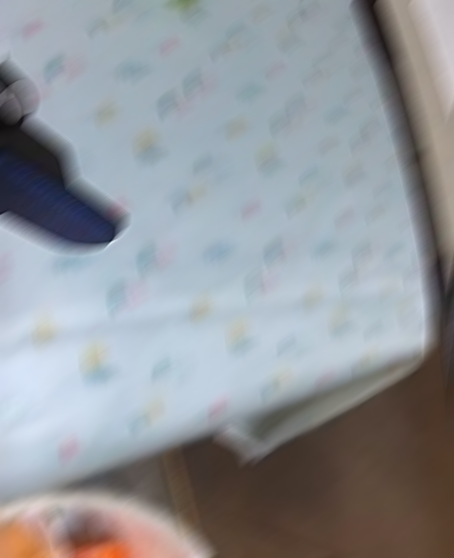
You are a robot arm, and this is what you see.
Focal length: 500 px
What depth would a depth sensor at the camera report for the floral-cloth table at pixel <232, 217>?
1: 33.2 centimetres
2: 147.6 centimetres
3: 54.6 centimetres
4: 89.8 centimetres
1
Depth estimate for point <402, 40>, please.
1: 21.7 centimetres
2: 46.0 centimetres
2
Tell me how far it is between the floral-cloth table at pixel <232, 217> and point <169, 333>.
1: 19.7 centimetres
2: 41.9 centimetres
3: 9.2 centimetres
3
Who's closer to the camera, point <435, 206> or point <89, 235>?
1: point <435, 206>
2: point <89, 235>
2
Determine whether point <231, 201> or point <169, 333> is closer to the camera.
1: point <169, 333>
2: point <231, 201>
1
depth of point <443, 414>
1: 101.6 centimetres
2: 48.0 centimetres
2
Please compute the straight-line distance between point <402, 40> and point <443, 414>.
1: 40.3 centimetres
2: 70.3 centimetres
1
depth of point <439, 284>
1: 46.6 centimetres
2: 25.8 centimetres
1
